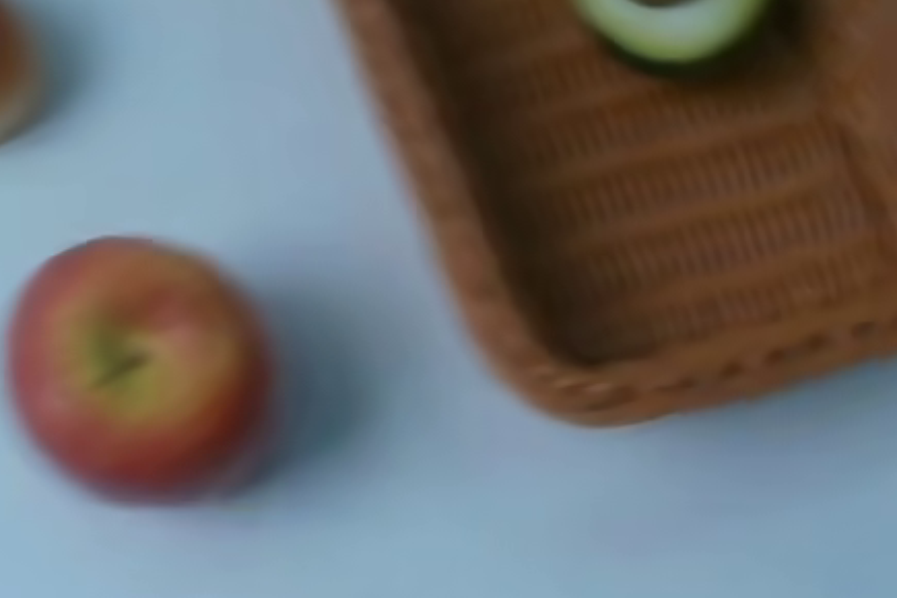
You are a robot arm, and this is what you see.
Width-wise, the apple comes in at 2.9 inches.
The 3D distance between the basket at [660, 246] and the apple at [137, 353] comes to 7.3 inches.
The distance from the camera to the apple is 13.8 inches.
